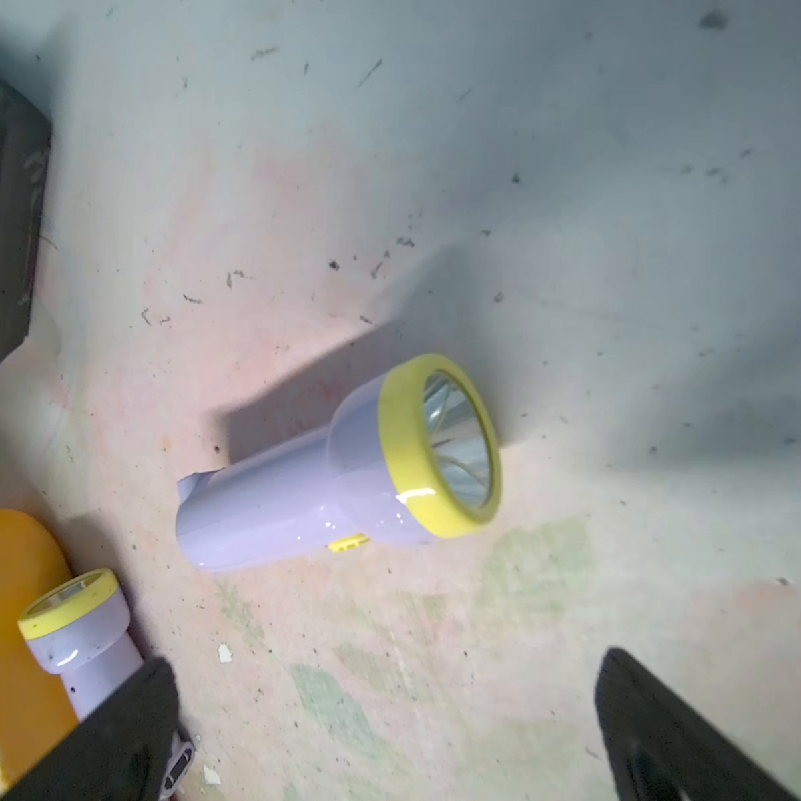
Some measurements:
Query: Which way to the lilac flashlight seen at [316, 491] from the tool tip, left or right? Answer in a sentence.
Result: With respect to the fingers, the lilac flashlight seen at [316, 491] is located on the left.
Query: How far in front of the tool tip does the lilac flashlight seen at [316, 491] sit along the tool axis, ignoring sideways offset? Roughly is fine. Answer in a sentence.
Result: The approach-axis offset between the TCP and the lilac flashlight seen at [316, 491] is 5 centimeters.
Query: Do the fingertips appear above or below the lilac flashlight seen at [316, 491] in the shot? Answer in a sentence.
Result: In the shot, the fingertips are below the lilac flashlight seen at [316, 491].
